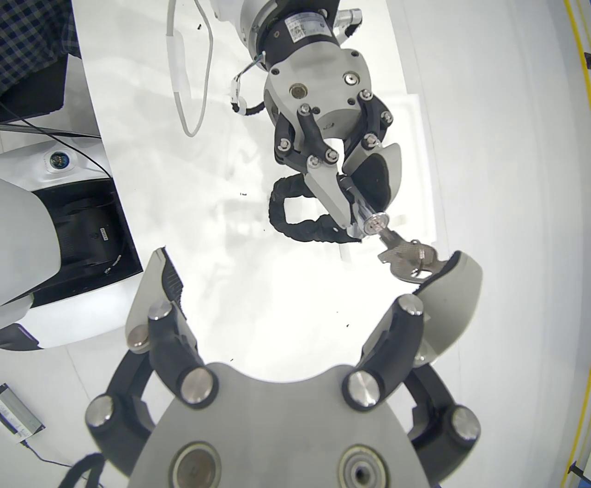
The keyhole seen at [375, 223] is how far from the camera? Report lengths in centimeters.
13.8 cm
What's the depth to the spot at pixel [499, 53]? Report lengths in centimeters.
122.3 cm
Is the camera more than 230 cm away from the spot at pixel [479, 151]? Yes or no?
no
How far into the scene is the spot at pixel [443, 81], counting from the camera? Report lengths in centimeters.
116.1 cm
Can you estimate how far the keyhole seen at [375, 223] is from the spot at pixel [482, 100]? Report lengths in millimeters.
1751 mm
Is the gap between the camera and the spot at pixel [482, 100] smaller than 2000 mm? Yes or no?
yes
